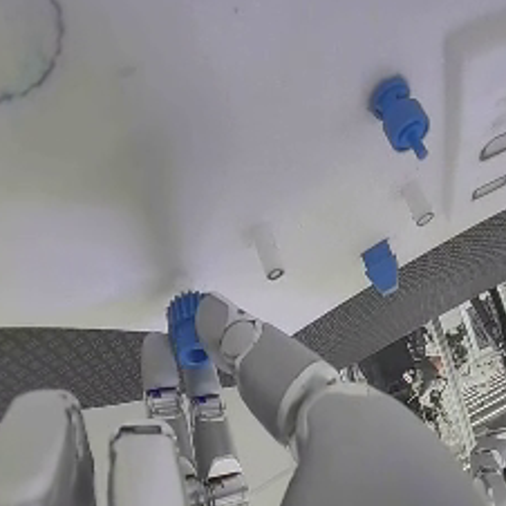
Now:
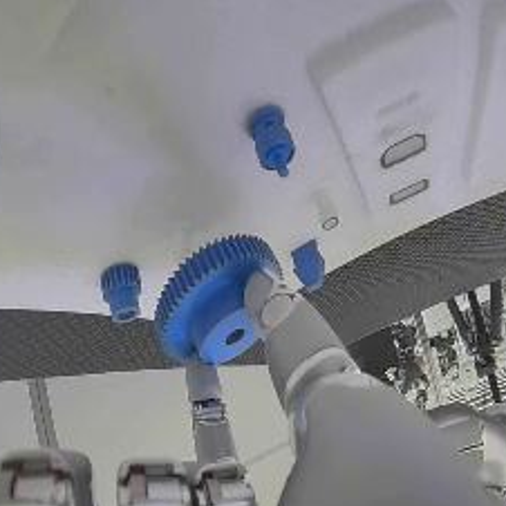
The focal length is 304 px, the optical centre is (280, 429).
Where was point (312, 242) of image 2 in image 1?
[384, 242]
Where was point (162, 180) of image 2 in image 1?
[265, 152]
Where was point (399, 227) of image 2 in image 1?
[464, 224]
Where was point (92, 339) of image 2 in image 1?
[134, 363]
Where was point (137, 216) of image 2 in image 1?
[224, 200]
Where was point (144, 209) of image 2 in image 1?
[234, 191]
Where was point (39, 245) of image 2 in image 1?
[92, 234]
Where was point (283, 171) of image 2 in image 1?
[419, 150]
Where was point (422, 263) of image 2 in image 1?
[468, 261]
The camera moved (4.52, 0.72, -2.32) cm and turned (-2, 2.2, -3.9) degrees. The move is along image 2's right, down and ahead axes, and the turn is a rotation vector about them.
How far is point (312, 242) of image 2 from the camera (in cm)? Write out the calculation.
In image 1: (384, 242)
Lens distortion: too large to triangulate
Depth by eye ≈ 19.5 cm
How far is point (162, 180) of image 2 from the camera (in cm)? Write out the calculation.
In image 1: (265, 152)
Lens distortion: too large to triangulate
Depth by eye ≈ 10.3 cm
